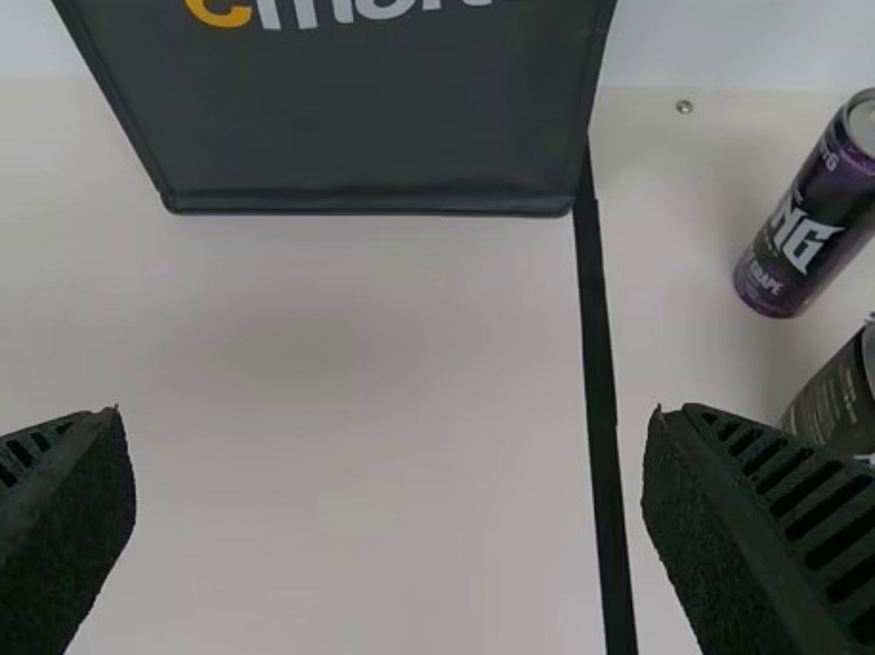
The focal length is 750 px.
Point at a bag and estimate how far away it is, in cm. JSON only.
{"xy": [285, 65], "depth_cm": 39.6}
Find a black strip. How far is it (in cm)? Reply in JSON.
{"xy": [597, 327], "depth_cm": 50.2}
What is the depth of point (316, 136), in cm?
45.7
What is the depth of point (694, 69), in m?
0.58
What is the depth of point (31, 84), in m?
0.59
